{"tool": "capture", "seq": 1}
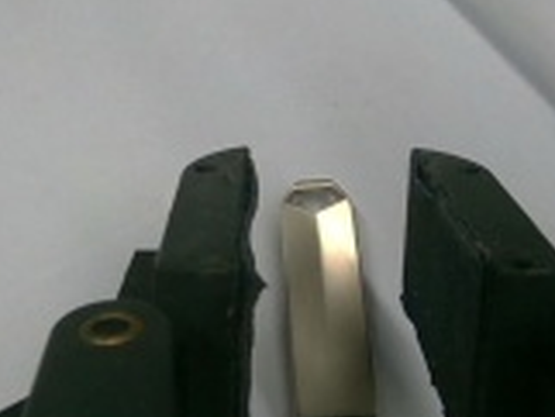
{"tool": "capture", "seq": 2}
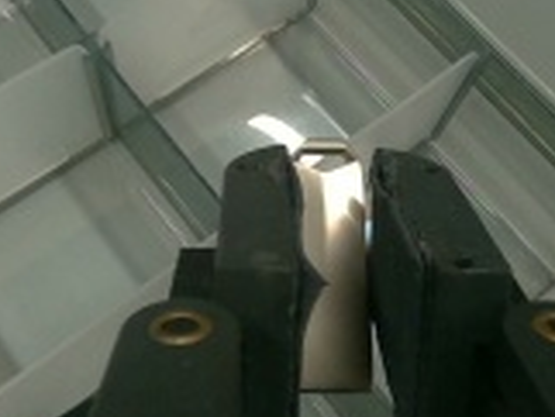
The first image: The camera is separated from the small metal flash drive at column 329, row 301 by 4.6 inches.
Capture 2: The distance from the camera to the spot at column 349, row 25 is 7.9 inches.
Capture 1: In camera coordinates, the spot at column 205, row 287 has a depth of 2.6 inches.
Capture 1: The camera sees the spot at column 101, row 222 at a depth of 5.0 inches.
